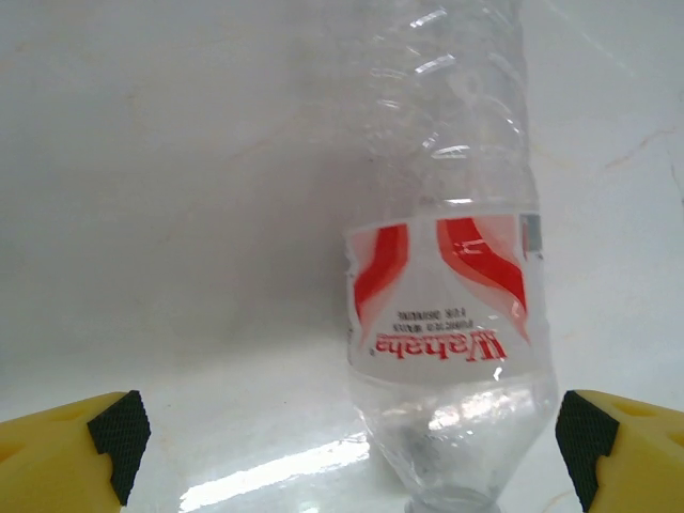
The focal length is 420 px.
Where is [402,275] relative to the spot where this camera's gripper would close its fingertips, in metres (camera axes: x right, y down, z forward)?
(0.015, -0.029, 0.025)

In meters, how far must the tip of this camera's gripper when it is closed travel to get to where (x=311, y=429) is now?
0.083

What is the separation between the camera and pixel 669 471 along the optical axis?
62mm

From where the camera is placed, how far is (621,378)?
0.189 metres

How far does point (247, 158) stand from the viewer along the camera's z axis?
16.8 cm

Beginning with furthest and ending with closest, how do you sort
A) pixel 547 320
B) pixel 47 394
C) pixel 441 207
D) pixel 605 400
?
pixel 547 320 > pixel 47 394 > pixel 441 207 > pixel 605 400

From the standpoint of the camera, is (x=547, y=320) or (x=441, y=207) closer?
(x=441, y=207)

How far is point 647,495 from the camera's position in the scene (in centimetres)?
6.7

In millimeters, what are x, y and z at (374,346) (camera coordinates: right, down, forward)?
(10, 27, 126)

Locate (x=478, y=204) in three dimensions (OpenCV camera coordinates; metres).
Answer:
(0.038, -0.014, 0.117)

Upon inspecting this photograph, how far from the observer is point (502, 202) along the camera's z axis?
119 millimetres

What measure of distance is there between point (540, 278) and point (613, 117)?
11.9 centimetres

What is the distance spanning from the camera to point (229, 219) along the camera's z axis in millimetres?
167

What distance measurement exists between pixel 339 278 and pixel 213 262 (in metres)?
0.050

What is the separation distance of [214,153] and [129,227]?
0.142 feet

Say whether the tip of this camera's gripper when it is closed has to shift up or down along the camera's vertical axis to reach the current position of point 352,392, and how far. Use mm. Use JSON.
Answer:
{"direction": "down", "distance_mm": 18}

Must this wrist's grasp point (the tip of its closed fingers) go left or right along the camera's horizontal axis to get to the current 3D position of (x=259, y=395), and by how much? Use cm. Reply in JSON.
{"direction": "left", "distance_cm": 3.4}

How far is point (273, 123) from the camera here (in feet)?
0.559

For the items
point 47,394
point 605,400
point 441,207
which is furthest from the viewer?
point 47,394

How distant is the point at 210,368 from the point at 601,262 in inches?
6.94

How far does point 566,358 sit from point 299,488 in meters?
0.127

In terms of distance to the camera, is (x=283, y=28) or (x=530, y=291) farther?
(x=283, y=28)

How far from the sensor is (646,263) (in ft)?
0.634

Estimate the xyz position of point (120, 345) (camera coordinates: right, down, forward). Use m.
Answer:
(-0.085, 0.034, 0.159)

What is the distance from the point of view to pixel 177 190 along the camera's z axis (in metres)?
0.164

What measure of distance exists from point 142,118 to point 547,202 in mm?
174

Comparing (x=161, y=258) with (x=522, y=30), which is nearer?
(x=161, y=258)
